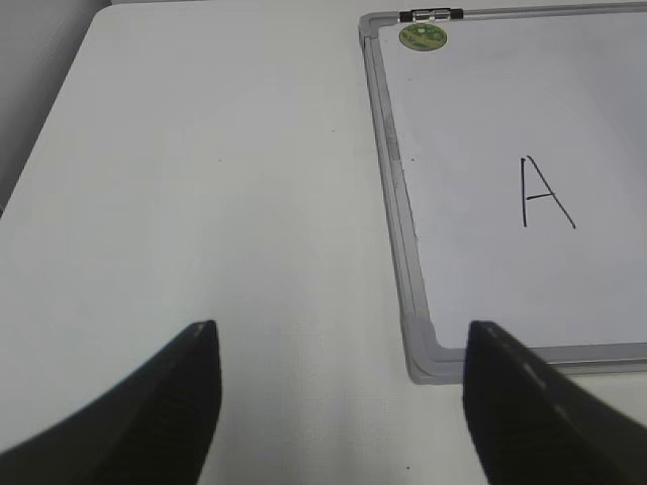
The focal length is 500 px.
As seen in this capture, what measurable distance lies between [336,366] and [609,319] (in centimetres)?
19.3

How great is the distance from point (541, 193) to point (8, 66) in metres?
0.554

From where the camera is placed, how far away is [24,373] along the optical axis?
13.68 inches

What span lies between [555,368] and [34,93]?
613mm

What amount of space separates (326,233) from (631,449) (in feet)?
1.133

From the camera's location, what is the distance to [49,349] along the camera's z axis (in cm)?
35.8

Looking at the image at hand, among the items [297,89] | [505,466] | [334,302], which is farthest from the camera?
[297,89]

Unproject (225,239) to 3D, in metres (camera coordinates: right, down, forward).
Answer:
(-0.081, 0.012, 0.411)

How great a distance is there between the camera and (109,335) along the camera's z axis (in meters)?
0.362

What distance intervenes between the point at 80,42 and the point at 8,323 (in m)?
0.402

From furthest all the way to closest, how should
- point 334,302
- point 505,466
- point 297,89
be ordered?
point 297,89 > point 334,302 > point 505,466

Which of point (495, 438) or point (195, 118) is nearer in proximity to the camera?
point (495, 438)

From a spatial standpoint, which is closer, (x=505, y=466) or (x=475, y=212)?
(x=505, y=466)

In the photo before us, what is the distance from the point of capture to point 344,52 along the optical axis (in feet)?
1.858

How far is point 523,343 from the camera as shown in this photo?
0.105m

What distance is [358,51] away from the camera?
0.566 m

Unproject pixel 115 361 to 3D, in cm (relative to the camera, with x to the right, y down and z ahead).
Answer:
(-14.5, 9.5, 35.0)

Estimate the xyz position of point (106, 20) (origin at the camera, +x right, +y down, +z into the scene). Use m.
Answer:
(-0.272, -0.257, 0.629)

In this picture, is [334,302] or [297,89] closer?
[334,302]

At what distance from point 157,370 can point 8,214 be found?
41.9 cm

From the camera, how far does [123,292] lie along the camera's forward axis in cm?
38.4

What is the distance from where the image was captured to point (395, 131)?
477 millimetres

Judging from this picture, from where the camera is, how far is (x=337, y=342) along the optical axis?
13.87 inches
